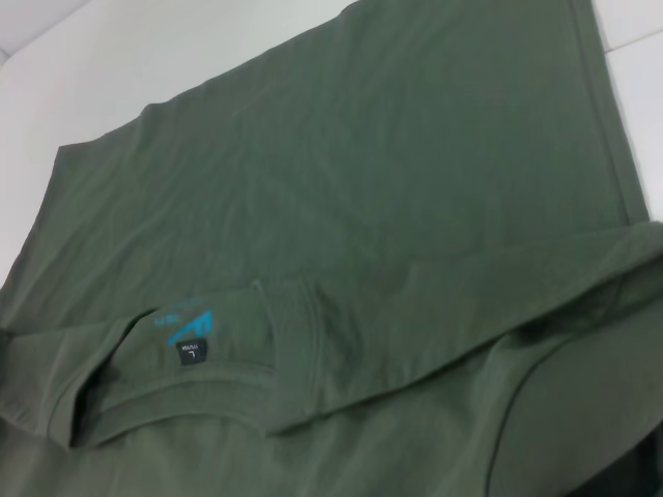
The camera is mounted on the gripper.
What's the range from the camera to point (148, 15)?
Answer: approximately 79.7 cm
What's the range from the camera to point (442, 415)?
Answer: approximately 25.4 cm
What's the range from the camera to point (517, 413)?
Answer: approximately 23.6 cm
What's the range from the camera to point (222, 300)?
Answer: approximately 38.0 cm
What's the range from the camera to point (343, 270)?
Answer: approximately 33.6 cm
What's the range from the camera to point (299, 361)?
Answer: approximately 31.5 cm
